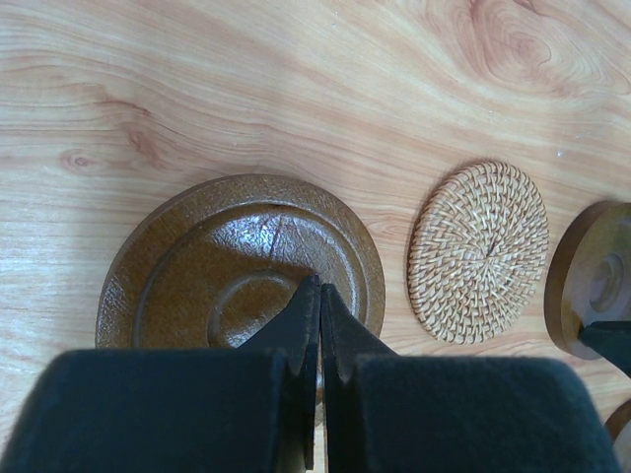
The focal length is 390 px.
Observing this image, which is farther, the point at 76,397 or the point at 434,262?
the point at 434,262

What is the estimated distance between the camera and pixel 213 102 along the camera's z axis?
0.13m

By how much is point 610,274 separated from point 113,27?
0.31 meters

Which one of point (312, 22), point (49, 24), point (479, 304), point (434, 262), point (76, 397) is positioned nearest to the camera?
point (76, 397)

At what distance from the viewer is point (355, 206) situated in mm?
165

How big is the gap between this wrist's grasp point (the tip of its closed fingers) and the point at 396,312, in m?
0.06

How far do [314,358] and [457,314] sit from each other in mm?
141

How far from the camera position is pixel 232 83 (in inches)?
5.21

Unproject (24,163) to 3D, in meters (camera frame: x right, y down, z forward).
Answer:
(-0.086, -0.022, 0.110)

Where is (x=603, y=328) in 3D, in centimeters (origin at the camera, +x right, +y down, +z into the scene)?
(17.9, 5.6, 24.0)

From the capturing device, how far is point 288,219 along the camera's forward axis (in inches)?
5.46

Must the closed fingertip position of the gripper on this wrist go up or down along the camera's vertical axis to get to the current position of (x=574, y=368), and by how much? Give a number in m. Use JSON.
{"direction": "down", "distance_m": 0.074}

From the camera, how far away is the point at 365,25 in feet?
0.50

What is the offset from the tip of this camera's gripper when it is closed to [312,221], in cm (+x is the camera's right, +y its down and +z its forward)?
(-0.3, -2.5, -0.7)

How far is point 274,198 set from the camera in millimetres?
135

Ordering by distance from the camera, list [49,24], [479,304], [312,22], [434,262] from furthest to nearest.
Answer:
[479,304], [434,262], [312,22], [49,24]

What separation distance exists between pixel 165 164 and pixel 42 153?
34mm

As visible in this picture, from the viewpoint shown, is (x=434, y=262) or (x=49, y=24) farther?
(x=434, y=262)

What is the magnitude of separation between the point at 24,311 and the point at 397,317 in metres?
0.15

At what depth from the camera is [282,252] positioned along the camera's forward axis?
5.55 inches

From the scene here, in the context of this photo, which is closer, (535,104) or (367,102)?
(367,102)

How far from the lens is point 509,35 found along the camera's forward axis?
0.621ft

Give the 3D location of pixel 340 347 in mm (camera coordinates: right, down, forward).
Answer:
(4, 23, 82)

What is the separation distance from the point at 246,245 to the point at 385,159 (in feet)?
0.24

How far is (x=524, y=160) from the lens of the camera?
0.691 feet

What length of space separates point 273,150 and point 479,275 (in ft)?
0.42

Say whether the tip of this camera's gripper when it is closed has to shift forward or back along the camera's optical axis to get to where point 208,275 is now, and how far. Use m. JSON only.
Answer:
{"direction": "back", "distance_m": 0.018}
